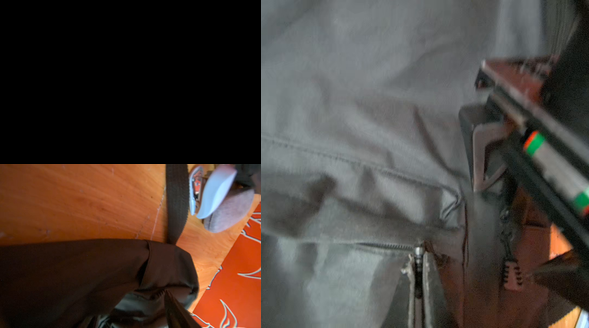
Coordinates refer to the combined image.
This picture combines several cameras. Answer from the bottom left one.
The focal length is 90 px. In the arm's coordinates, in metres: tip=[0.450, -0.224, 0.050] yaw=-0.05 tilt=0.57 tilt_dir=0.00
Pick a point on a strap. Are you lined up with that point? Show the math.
Strap: at (177, 199)
Spot straight below the gripper: (127, 292)
Gap right in the image ≈ 0.088 m
Gap up in the image ≈ 0.084 m
Image right, in the arm's axes = (cos(yaw), sin(yaw)) = (cos(-0.05), sin(-0.05)) = (0.999, -0.050)
Image up, in the arm's axes = (-sin(yaw), cos(yaw)) = (0.050, 0.999)
Move = gap right × image right + gap up × image up = 0.088 × (0.999, -0.050) + 0.084 × (0.050, 0.999) = (0.092, 0.080) m
Goal = tip + move = (0.450, -0.224) + (0.092, 0.080) = (0.542, -0.144) m
Length of the move = √(0.092² + 0.080²) = 0.122 m
Lined up (within 0.02 m)? 0.122 ≥ 0.02, so no
